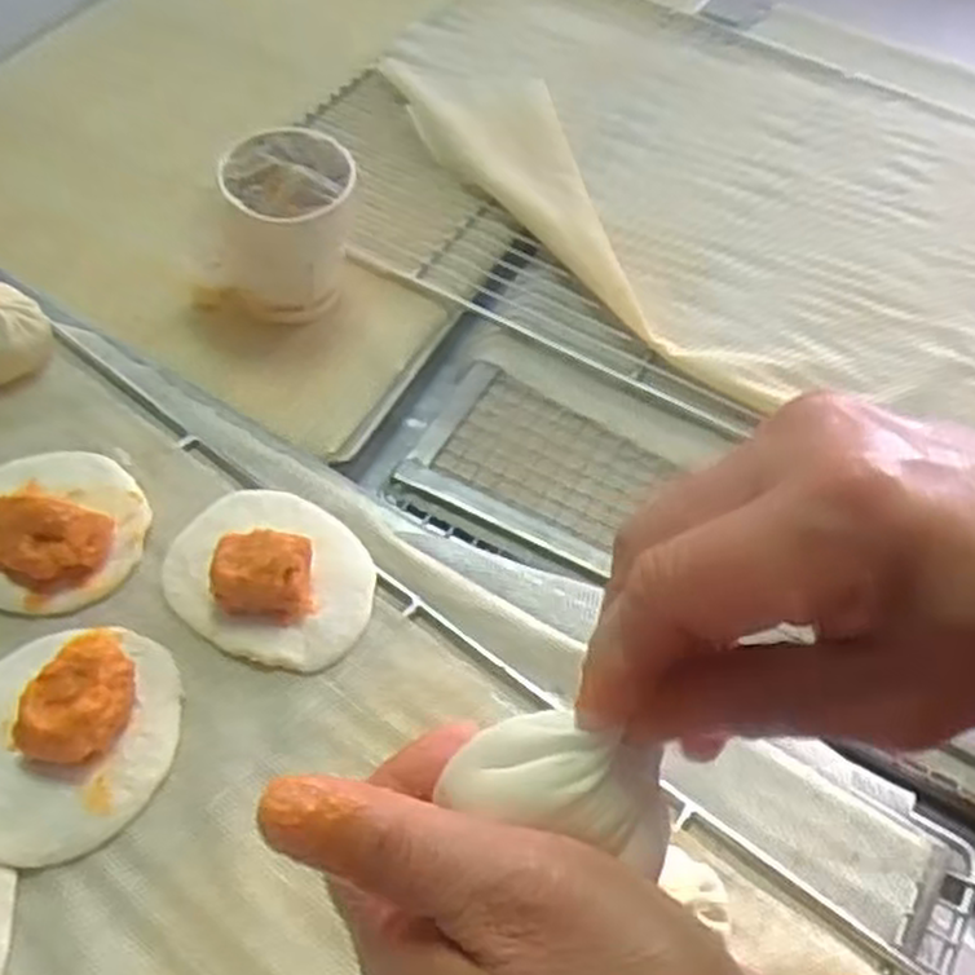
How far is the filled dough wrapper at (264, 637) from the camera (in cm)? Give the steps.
Endpoints: (160, 581), (376, 581)
Real span ≈ 9.4 cm
Apparent span = 376 − 160 = 216 px
Focal length ≈ 1030 px
Depth = focal length × real span / apparent span = 1030 × 9.4 / 216 = 44.8 cm
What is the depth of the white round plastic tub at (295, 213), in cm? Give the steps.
Endpoints: (286, 127), (286, 322)
Real span ≈ 10.8 cm
Apparent span = 322 − 127 = 195 px
Depth = focal length × real span / apparent span = 1030 × 10.8 / 195 = 57.0 cm
